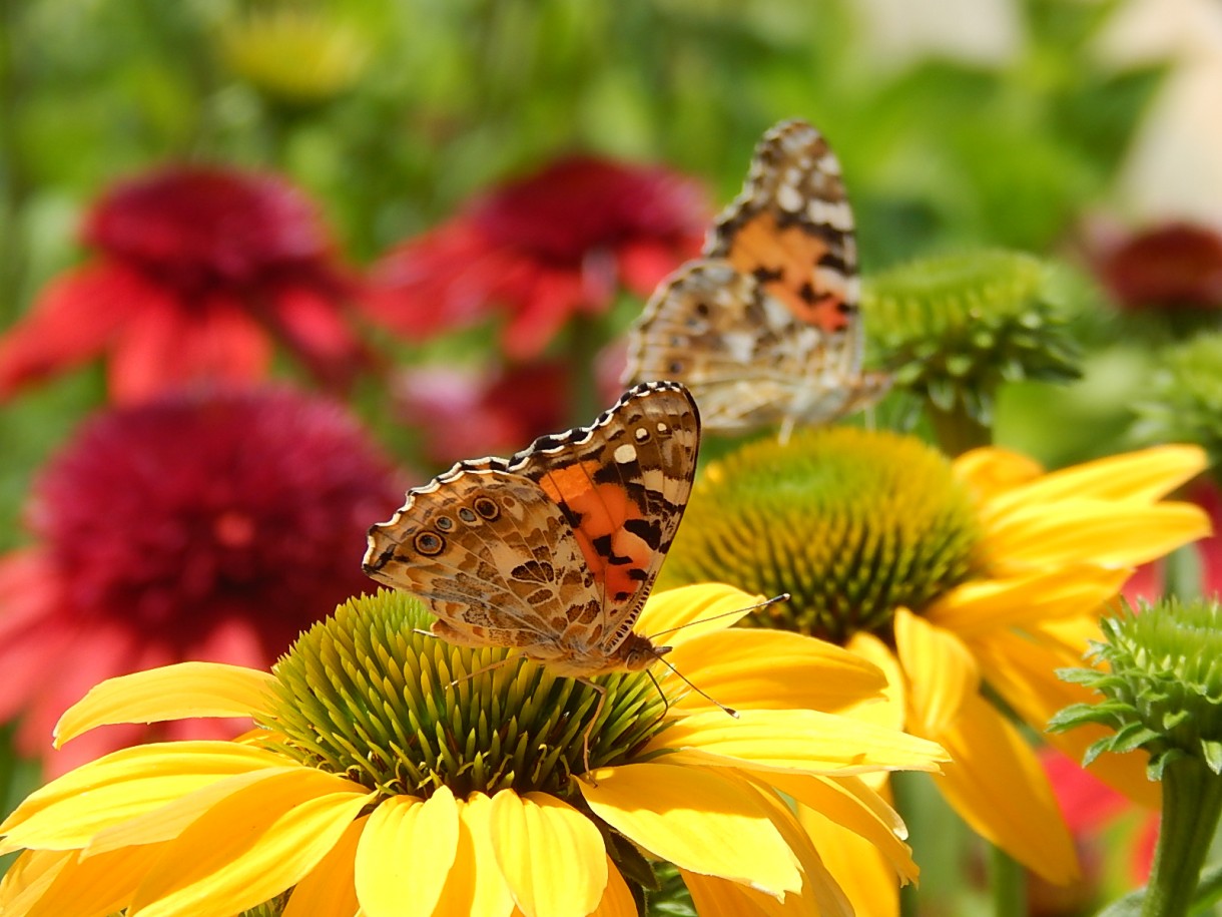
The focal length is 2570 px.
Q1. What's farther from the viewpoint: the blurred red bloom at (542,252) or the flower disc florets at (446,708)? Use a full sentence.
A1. Checking the blurred red bloom at (542,252) against the flower disc florets at (446,708), the farther from the camera turns out to be the blurred red bloom.

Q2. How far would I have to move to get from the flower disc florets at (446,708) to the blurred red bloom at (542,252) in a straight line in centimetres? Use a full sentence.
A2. The flower disc florets at (446,708) and the blurred red bloom at (542,252) are 28 centimeters apart.

